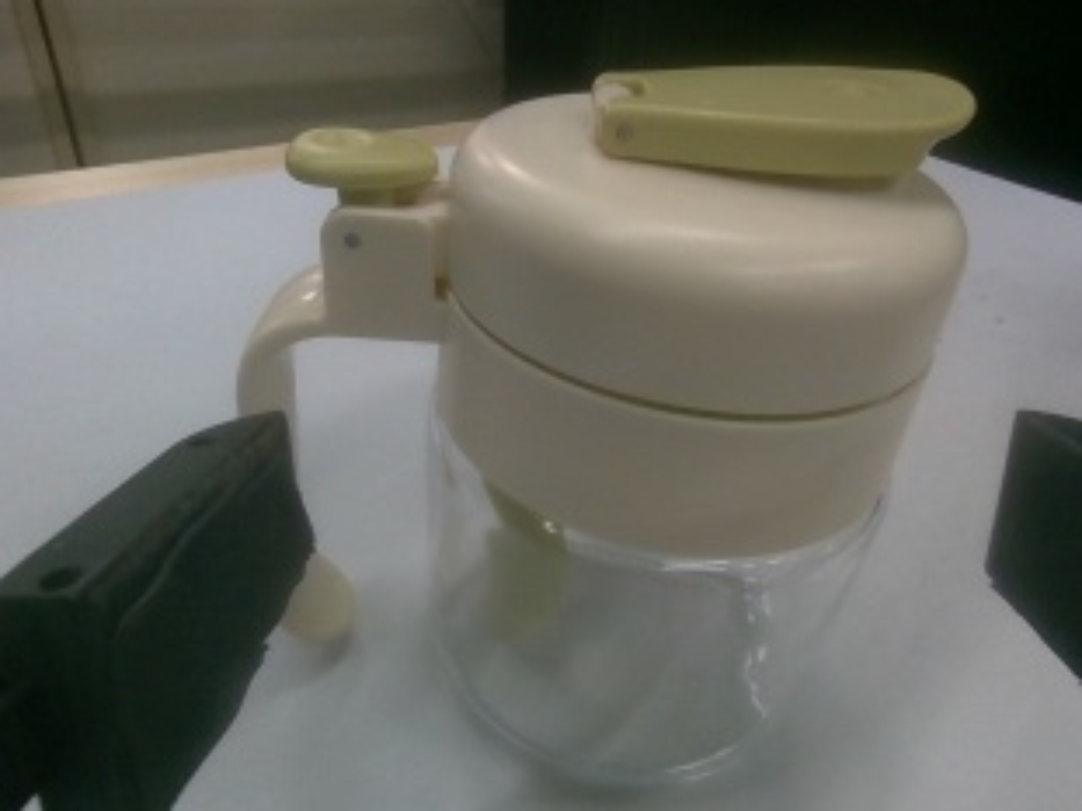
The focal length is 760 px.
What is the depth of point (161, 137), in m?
1.359
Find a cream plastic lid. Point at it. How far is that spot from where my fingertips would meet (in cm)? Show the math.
Where the fingertips would meet: at (631, 443), depth ≈ 11.4 cm
Cream plastic lid: at (728, 294), depth ≈ 9.1 cm
Ahead = object depth - fingertip depth = 9.1 - 11.4 = -2.3 cm
Right of the fingertips ≈ 1.0 cm
Down from the fingertips ≈ -1.9 cm
Straight-line distance = sqrt(ahead^2 + right^2 + down^2) = sqrt((-2.3)^2 + 1.0^2 + (-1.9)^2) = 3.1 cm
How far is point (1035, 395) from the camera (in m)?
0.302
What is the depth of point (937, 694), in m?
0.182
